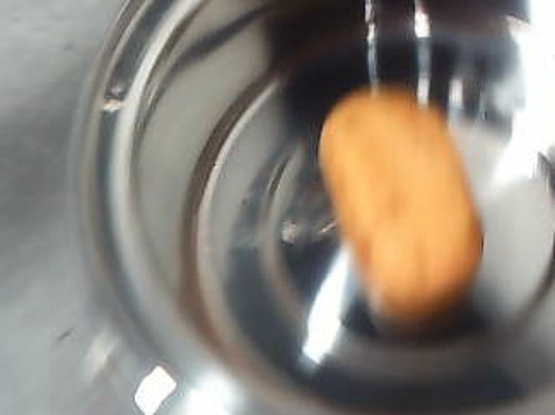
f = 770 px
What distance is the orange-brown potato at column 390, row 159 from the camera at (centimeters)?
29.2 cm
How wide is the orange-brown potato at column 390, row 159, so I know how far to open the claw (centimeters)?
5.0 cm
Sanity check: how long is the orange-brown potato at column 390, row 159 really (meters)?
0.095 m
